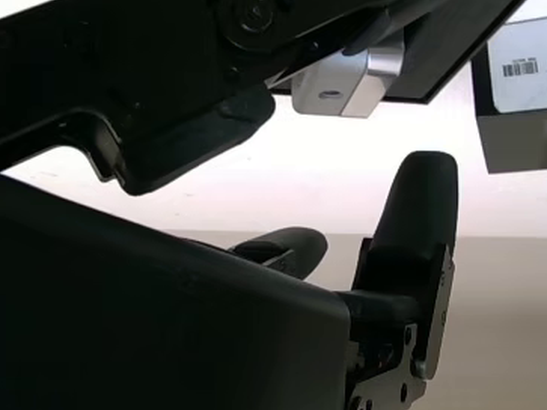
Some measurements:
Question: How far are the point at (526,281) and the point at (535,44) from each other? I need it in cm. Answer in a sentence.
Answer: I get 48.2 centimeters.

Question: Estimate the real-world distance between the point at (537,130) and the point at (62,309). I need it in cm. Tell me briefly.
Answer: About 22.8 centimeters apart.

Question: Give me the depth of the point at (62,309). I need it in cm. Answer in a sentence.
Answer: The point at (62,309) sits about 5.8 centimeters away.

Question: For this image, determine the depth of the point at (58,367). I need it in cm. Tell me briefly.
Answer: 5.8 centimeters.

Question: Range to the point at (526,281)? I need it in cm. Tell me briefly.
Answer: About 64.7 centimeters from the camera.

